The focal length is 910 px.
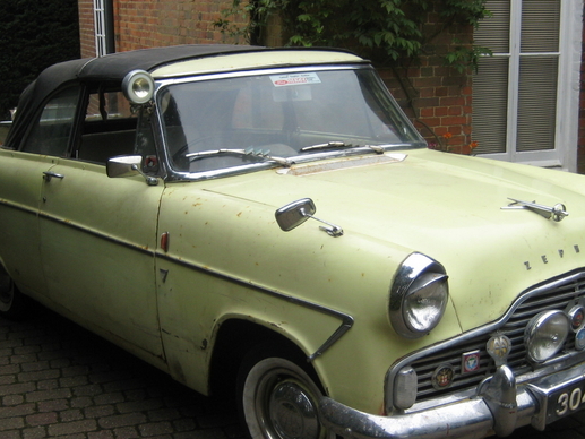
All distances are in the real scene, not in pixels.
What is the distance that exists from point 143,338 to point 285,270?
1.12 meters

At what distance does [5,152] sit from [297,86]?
202 cm

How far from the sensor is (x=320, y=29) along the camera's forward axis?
7005mm

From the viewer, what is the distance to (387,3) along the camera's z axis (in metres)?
7.02

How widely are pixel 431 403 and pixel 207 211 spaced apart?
3.99ft

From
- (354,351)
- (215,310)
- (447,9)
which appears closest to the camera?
(354,351)

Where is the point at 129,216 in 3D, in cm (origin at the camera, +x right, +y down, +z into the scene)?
(-73, -1, 406)

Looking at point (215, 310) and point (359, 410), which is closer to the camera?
point (359, 410)

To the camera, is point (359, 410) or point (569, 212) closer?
point (359, 410)

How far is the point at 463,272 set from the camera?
10.2 feet

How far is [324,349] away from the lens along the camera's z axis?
3.08 meters

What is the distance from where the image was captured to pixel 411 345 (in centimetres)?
297

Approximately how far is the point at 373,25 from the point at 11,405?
14.0 feet

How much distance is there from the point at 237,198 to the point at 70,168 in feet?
4.59

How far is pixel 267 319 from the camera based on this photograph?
3304 mm

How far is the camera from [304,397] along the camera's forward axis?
335cm

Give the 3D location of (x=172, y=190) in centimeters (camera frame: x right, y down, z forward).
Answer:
(-52, -13, 393)

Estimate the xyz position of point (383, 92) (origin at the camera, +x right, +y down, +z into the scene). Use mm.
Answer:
(480, -675, 4799)

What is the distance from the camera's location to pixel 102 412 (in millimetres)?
4294

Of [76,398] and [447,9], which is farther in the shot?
[447,9]

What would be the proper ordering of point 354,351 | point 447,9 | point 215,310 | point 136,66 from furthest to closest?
1. point 447,9
2. point 136,66
3. point 215,310
4. point 354,351

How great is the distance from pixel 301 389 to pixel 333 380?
329mm

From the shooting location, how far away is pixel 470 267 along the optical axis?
3.12m
